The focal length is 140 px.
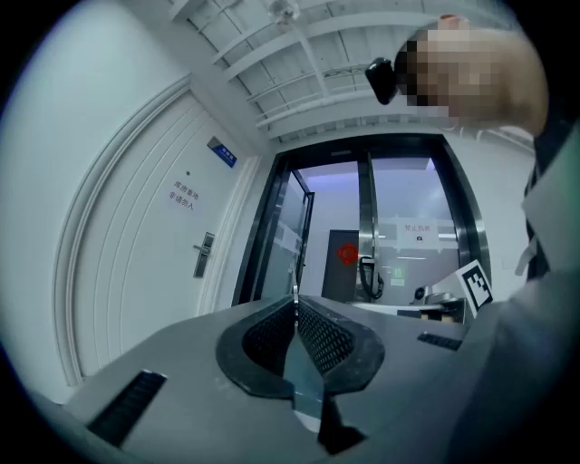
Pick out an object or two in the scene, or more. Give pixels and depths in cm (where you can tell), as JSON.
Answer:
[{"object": "door lock", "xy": [204, 255], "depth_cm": 87.4}, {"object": "key", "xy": [296, 293]}]

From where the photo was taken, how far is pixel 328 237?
3.66 m

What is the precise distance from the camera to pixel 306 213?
202.0cm

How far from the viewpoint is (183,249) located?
0.75 m

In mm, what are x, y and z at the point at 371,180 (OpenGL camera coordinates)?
(759, 481, -1151)

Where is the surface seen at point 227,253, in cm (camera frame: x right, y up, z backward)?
(-49.6, -17.3, -101.0)

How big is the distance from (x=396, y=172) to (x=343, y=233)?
7.833 feet

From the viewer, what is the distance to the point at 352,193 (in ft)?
12.53

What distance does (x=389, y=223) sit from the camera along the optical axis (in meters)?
1.20

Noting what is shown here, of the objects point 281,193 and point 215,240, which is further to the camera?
point 281,193

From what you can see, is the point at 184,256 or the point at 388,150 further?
the point at 388,150

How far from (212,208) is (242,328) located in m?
1.07

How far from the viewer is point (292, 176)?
1.69 meters

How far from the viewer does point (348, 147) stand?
4.325 ft

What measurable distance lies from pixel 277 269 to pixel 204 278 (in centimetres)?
72.3

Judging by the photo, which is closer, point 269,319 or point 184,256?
point 269,319

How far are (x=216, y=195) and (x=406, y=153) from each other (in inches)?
79.17

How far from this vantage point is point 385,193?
1.30 metres
